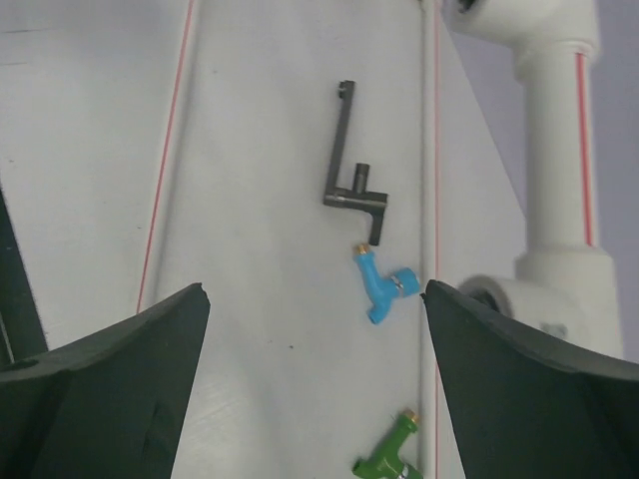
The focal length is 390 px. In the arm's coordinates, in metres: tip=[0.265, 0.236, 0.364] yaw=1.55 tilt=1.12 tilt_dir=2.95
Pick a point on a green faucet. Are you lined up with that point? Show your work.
Green faucet: at (384, 464)
Spot straight below the gripper: (221, 316)
Error right in the picture ≈ 0.207 m
Error up in the picture ≈ -0.183 m
Picture right, in the arm's axes = (cos(yaw), sin(yaw)) = (cos(1.55), sin(1.55)) = (0.021, 1.000)
Picture up, in the arm's axes = (-sin(yaw), cos(yaw)) = (-1.000, 0.021)
Move = error right * picture right + error up * picture up = 0.207 * (0.021, 1.000) + (-0.183) * (-1.000, 0.021) = (0.187, 0.203) m
Target = tip + move = (0.265, 0.236) + (0.187, 0.203) = (0.452, 0.439) m
Distance to move = sqrt(0.187^2 + 0.203^2) = 0.276 m
Lined up (within 0.02 m)? 0.276 >= 0.02, so no
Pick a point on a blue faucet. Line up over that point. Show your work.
Blue faucet: at (402, 283)
Spot straight below the gripper: (221, 316)
Error right in the picture ≈ 0.239 m
Error up in the picture ≈ 0.045 m
Picture right, in the arm's axes = (cos(yaw), sin(yaw)) = (cos(1.55), sin(1.55)) = (0.021, 1.000)
Picture up, in the arm's axes = (-sin(yaw), cos(yaw)) = (-1.000, 0.021)
Move = error right * picture right + error up * picture up = 0.239 * (0.021, 1.000) + 0.045 * (-1.000, 0.021) = (-0.040, 0.240) m
Target = tip + move = (0.265, 0.236) + (-0.040, 0.240) = (0.225, 0.476) m
Distance to move = sqrt((-0.040)^2 + 0.240^2) = 0.243 m
Already lined up (within 0.02 m)? 0.243 >= 0.02, so no
